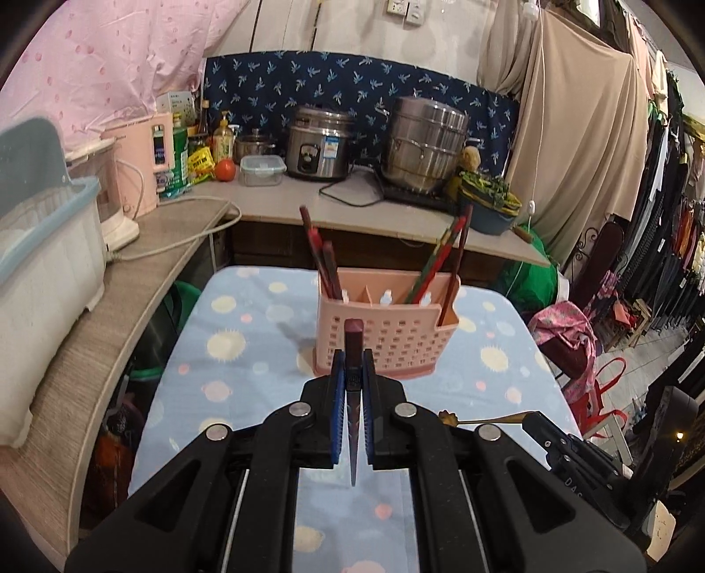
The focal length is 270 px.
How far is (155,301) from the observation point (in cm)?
33.2

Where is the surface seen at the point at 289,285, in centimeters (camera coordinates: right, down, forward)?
(-12.3, -0.1, 51.3)

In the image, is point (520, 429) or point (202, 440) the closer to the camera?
point (202, 440)

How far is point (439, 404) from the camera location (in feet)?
1.153

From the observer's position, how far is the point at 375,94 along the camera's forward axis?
3.059 ft

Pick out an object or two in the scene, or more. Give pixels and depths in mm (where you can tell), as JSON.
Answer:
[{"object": "white bin", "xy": [39, 264]}, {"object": "dark red chopstick", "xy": [353, 347]}, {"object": "wooden counter", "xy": [132, 282], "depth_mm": 341}, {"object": "pink perforated utensil holder", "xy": [391, 339], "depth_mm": 320}, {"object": "spoon", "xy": [511, 418]}, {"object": "rice cooker", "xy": [321, 143], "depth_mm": 811}]

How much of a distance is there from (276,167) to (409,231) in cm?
46.4

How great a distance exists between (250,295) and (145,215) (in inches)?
15.02

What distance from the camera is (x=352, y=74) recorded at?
34.24 inches

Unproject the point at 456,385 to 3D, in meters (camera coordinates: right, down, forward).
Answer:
(0.162, 0.156, 0.381)

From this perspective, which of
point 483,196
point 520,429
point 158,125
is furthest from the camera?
point 483,196

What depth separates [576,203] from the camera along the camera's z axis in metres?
0.992

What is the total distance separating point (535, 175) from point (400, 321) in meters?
1.134

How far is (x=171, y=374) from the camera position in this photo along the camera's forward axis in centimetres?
31.1

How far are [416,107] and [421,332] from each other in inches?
28.96

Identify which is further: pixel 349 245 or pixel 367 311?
pixel 349 245

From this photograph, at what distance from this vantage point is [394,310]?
0.290 meters

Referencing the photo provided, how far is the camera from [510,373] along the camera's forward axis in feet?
1.339
